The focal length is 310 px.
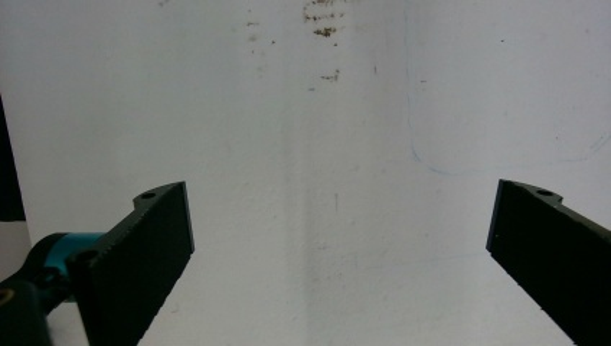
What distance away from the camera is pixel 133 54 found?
0.229 m

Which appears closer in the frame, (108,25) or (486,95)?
(108,25)

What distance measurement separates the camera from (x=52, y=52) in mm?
226

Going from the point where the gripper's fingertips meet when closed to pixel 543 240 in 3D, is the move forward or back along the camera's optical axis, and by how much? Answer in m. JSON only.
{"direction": "back", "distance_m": 0.034}

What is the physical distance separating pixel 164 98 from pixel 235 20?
0.257ft

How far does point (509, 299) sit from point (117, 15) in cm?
39.1

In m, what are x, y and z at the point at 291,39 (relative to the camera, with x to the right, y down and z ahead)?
(-0.010, -0.100, 0.235)

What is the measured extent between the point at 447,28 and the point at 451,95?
0.052 m

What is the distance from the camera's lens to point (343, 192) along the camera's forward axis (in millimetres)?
252

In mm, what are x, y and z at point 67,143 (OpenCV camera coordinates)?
(-179, -22, 234)

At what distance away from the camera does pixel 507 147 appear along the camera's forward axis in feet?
0.843

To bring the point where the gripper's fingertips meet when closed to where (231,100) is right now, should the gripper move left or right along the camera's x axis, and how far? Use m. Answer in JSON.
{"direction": "left", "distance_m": 0.065}

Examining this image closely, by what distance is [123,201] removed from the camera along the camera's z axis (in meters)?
0.241

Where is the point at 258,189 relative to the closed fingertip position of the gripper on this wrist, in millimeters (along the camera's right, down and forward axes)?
(-45, 7, 134)

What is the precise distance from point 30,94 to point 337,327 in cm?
29.9

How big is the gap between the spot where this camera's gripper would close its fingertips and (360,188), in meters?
0.145

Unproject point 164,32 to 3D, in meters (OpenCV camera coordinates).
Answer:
(-0.103, -0.103, 0.229)

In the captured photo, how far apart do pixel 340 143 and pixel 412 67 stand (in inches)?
3.22

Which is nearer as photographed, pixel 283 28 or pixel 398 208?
pixel 283 28

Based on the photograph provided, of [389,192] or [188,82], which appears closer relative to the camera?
[188,82]

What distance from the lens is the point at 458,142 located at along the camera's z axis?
254mm

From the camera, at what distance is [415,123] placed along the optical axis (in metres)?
0.249

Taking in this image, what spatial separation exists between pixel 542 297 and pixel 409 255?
18.7 cm

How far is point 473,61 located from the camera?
9.72 inches

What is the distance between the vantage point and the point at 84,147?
235 mm
